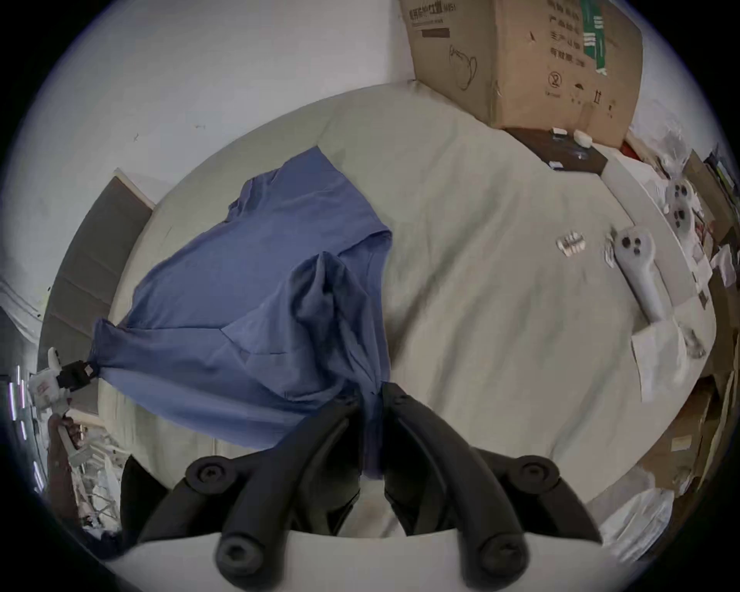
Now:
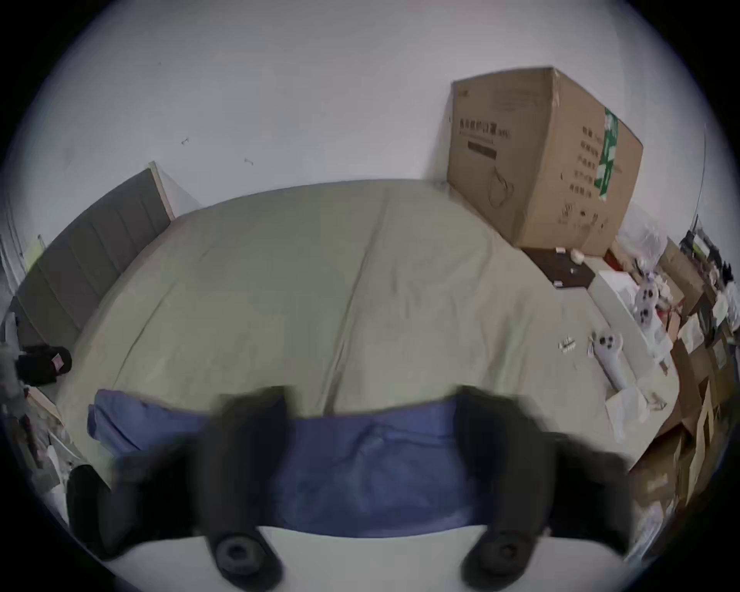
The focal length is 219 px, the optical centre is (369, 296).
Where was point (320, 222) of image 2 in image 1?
[262, 156]
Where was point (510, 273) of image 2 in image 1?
[483, 153]
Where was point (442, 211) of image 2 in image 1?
[400, 106]
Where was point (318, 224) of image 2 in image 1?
[259, 159]
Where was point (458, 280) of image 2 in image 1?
[400, 171]
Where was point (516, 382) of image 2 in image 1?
[475, 303]
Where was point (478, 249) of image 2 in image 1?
[439, 133]
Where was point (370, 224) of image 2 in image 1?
[310, 140]
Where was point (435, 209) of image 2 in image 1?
[392, 106]
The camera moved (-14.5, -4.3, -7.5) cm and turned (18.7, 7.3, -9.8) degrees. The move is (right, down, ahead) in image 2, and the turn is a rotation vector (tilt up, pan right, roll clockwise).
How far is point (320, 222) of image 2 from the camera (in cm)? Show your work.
Same point in image 1: (262, 156)
Lens distortion: too large to triangulate
Estimated depth ~ 58.7 cm
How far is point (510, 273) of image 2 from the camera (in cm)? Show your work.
Same point in image 1: (483, 153)
Lens distortion: too large to triangulate
Estimated depth ~ 42.3 cm
